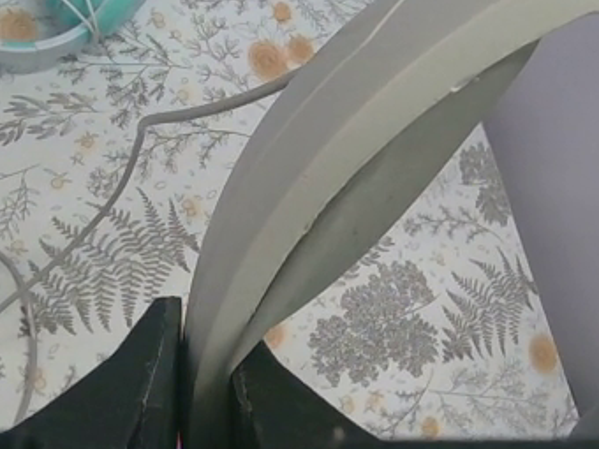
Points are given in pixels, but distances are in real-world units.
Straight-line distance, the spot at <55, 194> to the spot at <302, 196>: 17.0in.
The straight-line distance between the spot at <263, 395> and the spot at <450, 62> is 2.0in.
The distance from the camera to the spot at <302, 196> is 3.9in.
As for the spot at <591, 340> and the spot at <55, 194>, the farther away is the spot at <591, 340>.
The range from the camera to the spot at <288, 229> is 3.9in.
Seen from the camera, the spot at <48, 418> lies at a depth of 3.2in.
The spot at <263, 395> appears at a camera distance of 3.6in.
